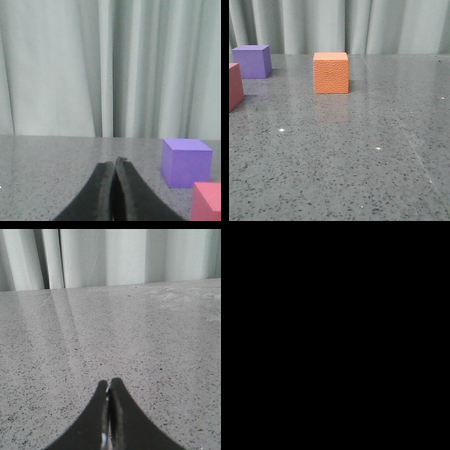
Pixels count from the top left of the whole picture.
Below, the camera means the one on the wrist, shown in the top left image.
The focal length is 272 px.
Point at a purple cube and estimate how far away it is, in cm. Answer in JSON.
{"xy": [186, 162], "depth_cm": 40.8}
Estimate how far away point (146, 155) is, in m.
0.556
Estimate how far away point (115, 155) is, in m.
0.554
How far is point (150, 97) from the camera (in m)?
0.712
